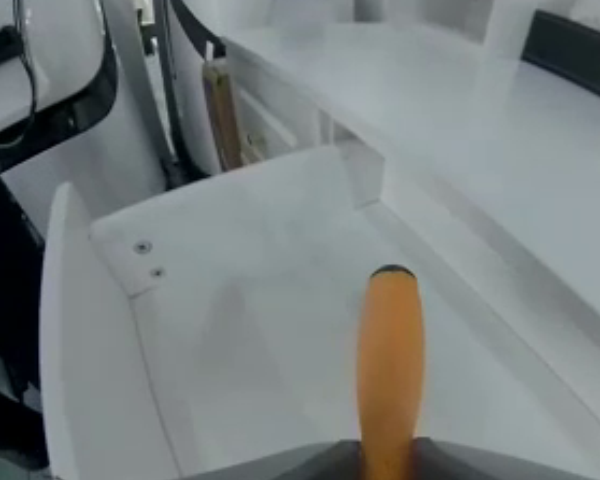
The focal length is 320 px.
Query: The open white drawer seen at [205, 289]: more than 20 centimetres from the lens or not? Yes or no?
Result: Yes
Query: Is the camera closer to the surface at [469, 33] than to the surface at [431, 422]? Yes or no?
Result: No
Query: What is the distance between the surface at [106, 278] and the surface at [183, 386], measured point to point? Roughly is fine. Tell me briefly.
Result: Measured in 3D, the distance from the surface at [106, 278] to the surface at [183, 386] is 12 centimetres.
